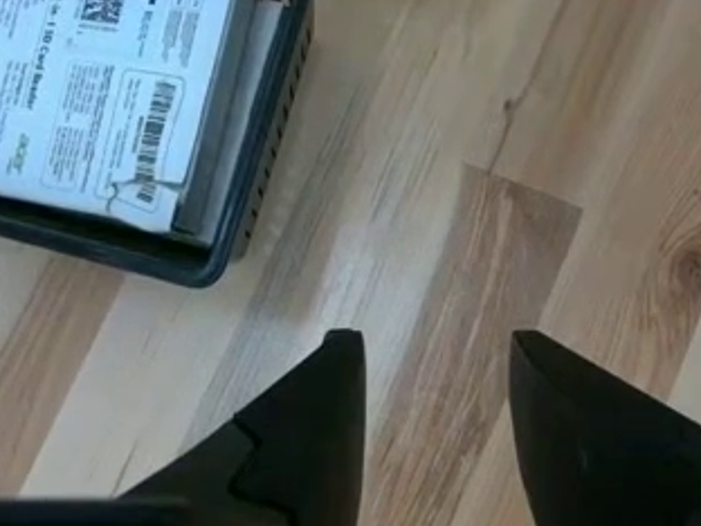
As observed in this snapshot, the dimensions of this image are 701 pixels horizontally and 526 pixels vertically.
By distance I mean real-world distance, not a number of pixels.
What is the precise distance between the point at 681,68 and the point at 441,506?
159mm

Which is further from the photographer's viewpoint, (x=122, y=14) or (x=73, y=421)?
(x=73, y=421)

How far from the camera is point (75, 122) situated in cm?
22.2

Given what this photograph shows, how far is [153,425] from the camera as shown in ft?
0.788

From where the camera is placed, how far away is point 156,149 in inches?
8.52

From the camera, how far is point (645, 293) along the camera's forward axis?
221 millimetres

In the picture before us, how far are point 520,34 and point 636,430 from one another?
0.197 m

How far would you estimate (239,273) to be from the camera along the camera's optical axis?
9.62 inches

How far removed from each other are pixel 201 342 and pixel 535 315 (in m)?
0.108

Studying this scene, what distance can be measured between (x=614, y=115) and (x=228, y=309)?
0.464ft

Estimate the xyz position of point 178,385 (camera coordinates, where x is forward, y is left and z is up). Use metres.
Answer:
(0.241, 0.056, -0.040)

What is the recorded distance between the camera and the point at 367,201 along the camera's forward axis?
0.241 meters

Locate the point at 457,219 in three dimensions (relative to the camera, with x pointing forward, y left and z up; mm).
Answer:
(235, -35, 14)

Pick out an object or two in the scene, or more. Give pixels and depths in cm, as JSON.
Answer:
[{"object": "black basket", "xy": [270, 95], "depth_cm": 20.4}]

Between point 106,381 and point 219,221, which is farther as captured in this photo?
point 106,381

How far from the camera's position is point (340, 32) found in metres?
0.254

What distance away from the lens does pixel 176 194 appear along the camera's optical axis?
0.212 meters
